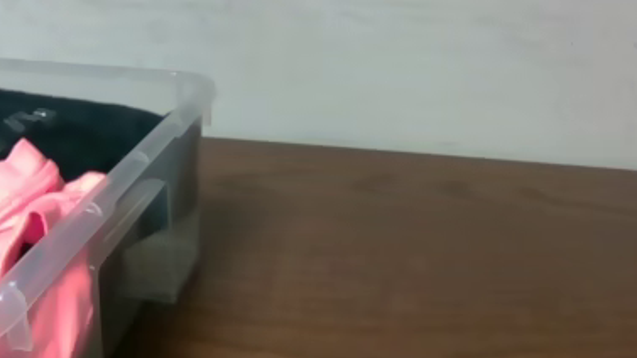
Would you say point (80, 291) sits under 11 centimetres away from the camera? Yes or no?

No.

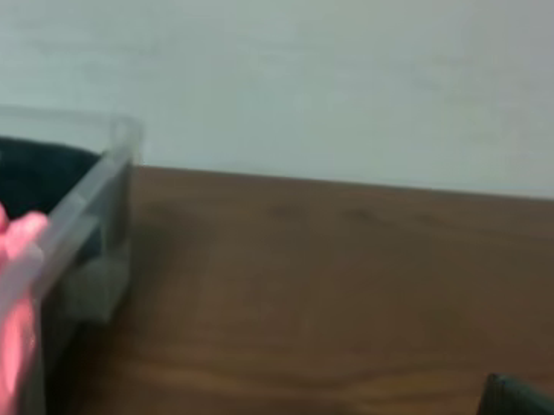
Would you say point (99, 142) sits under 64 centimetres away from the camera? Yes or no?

Yes.

